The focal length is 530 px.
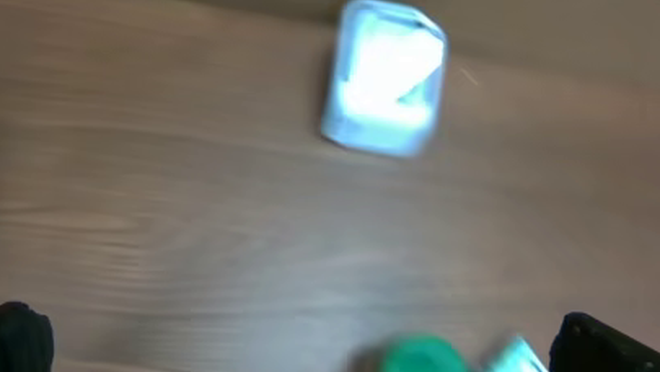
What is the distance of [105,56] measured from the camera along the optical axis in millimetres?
526

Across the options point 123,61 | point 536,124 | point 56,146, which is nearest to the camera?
point 56,146

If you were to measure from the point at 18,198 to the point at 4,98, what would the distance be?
10.6 centimetres

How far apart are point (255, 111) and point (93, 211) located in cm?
18.3

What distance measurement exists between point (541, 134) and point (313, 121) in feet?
0.851

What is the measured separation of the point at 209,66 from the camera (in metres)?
0.547

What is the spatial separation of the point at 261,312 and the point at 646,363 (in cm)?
41.5

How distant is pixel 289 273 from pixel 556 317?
0.855ft

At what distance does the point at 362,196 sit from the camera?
53.0cm

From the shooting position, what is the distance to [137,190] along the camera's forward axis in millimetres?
484

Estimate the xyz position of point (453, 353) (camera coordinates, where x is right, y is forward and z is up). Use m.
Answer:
(0.091, 0.409, -0.123)

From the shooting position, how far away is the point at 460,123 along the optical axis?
586 mm

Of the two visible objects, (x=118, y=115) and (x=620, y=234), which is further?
(x=620, y=234)

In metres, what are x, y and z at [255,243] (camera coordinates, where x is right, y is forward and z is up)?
(-0.070, 0.491, -0.053)

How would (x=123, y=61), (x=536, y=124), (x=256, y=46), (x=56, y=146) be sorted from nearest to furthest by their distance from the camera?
(x=56, y=146) → (x=123, y=61) → (x=256, y=46) → (x=536, y=124)

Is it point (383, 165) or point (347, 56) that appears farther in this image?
point (383, 165)

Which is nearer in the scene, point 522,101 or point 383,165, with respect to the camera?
point 383,165

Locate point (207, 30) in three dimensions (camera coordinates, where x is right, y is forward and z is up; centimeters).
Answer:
(-13.4, 56.2, 17.0)

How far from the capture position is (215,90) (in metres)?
0.538

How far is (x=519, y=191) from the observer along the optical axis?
0.569 meters

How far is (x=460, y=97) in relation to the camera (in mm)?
599

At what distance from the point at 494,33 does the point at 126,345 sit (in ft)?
1.631

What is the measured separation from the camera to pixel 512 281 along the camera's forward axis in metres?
0.532
